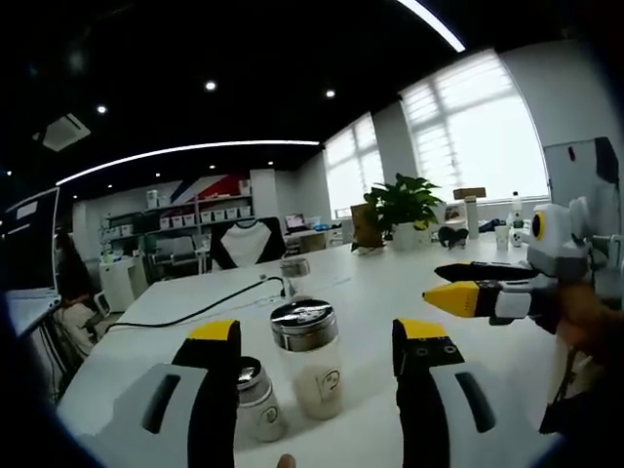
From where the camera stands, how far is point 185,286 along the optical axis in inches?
28.23

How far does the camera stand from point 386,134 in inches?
109.26

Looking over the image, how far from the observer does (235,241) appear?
1183 millimetres

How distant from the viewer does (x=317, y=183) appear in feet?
16.244

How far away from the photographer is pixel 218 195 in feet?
15.562

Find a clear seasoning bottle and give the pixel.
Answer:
(310, 363)

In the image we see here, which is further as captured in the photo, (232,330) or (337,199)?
(337,199)

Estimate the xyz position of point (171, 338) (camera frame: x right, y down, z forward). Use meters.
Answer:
(-0.303, 0.220, 0.296)

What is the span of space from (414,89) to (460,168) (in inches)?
51.52

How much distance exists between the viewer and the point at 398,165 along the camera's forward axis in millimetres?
2711

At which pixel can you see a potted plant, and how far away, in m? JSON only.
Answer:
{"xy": [400, 205], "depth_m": 0.898}

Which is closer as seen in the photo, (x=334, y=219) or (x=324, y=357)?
(x=324, y=357)

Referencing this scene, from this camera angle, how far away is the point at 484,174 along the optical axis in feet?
5.387

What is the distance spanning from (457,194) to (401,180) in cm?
97.8

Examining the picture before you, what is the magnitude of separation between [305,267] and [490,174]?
7.657 feet

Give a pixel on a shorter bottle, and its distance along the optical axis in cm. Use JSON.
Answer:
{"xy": [256, 395], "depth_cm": 11.3}

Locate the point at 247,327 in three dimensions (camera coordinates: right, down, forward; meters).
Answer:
(-0.147, 0.196, 0.371)

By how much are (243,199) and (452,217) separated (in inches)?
186.77

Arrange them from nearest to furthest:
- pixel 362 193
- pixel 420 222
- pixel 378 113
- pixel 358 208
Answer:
pixel 420 222 → pixel 358 208 → pixel 378 113 → pixel 362 193

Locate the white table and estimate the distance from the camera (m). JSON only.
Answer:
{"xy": [390, 292], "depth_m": 0.458}

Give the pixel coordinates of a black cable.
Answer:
(198,312)

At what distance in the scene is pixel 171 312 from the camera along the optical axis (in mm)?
435
